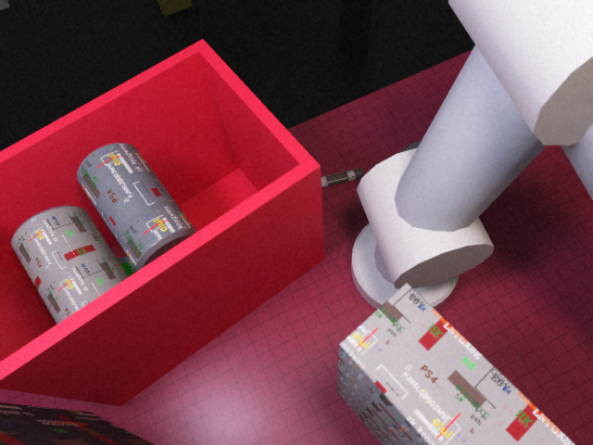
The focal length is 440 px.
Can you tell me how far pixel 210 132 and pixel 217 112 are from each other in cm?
2.9

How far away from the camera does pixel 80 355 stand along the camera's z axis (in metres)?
0.368

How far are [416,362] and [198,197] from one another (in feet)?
1.478

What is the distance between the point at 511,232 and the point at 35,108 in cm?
181.8

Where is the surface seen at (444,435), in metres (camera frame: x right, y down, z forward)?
(0.076, 0.109, 0.227)

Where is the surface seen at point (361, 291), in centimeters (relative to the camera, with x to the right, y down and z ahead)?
(7.9, 8.4, 53.8)

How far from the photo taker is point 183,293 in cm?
40.1

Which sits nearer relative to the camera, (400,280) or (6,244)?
(400,280)

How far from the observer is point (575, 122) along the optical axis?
23.6 centimetres

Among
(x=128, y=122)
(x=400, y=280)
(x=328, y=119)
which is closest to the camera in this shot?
(x=400, y=280)

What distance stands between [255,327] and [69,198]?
0.260m

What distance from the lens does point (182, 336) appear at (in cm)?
47.3

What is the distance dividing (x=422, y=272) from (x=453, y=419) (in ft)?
0.629

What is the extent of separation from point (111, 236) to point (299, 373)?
11.81 inches

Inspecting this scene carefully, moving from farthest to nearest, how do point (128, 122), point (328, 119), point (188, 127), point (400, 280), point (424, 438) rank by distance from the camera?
point (328, 119)
point (188, 127)
point (128, 122)
point (400, 280)
point (424, 438)

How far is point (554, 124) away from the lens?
23.2 cm

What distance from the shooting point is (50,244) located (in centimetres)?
40.4

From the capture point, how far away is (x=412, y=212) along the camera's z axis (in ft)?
1.258

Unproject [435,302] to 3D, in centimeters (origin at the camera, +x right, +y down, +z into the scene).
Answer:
(16.0, 9.2, 50.9)

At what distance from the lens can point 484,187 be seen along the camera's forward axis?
1.060 ft

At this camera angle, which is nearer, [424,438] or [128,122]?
[424,438]

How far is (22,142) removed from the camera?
1.369 ft

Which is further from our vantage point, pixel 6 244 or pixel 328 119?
pixel 328 119
